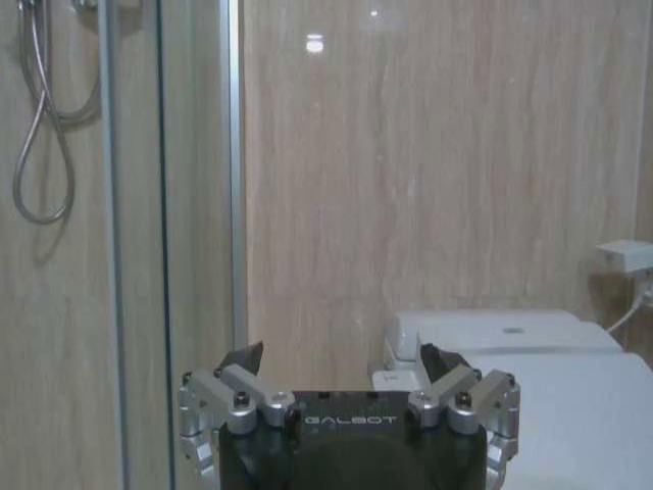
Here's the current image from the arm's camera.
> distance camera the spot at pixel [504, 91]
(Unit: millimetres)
862 mm
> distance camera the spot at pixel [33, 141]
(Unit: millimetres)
824 mm
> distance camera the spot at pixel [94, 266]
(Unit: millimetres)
853 mm
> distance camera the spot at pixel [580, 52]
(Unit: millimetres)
861 mm
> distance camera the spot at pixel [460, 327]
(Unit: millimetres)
678 mm
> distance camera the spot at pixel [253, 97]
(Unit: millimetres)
843 mm
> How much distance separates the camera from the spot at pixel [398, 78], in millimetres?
852 mm
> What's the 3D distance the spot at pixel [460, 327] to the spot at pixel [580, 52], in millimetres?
666 mm
